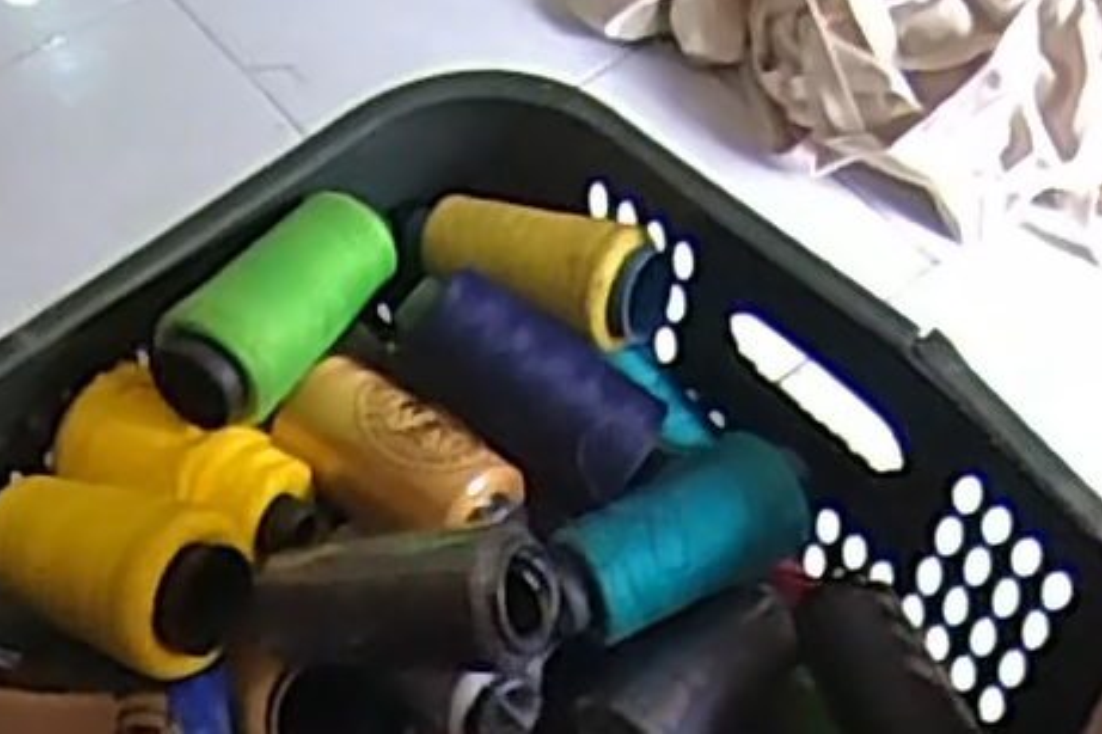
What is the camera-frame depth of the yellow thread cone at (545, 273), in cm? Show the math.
Opposite edges: (429, 208), (663, 309)
Actual span across the view ≈ 10.9 cm
Apparent span = √((663 - 429)² + (309 - 208)²) = 255 px
Focal length ≈ 1650 px
Distance = focal length · actual span / apparent span = 1650 · 10.9 / 255 = 70.5 cm
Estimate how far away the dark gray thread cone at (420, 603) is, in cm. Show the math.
Opposite edges: (246, 620), (554, 588)
Actual span across the view ≈ 11.3 cm
Apparent span = √((554 - 246)² + (620 - 588)²) = 310 px
Distance = focal length · actual span / apparent span = 1650 · 11.3 / 310 = 60.1 cm
